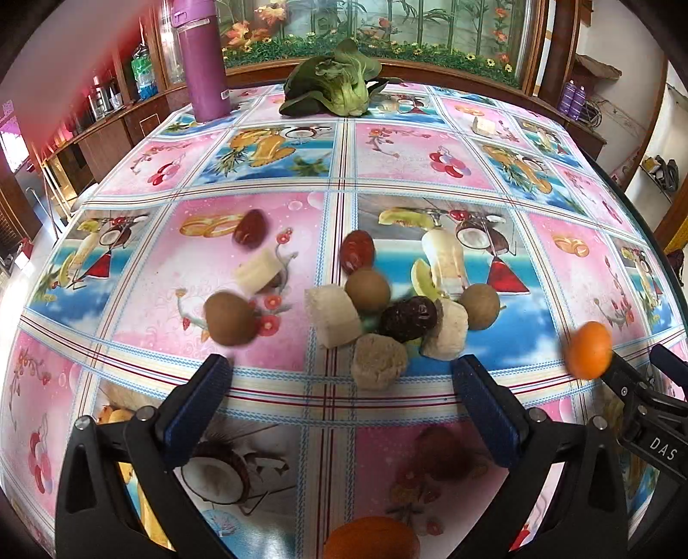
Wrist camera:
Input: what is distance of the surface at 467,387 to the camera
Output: 9.3 centimetres
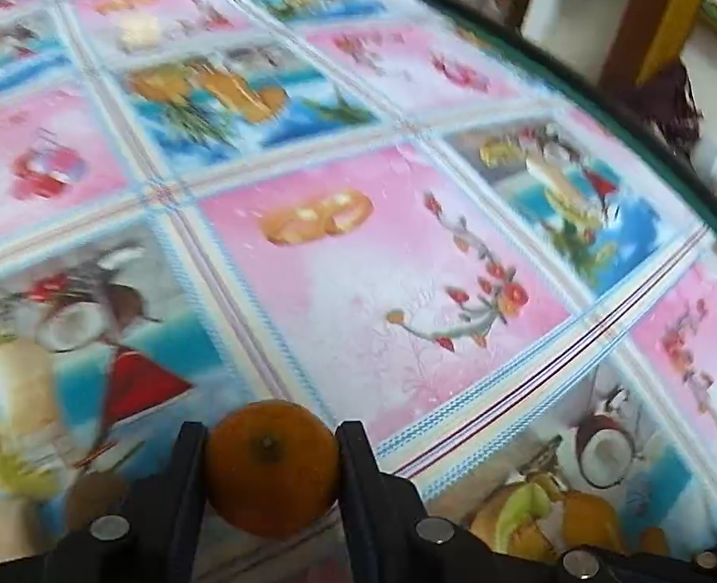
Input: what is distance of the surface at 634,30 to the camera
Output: 98.4 centimetres
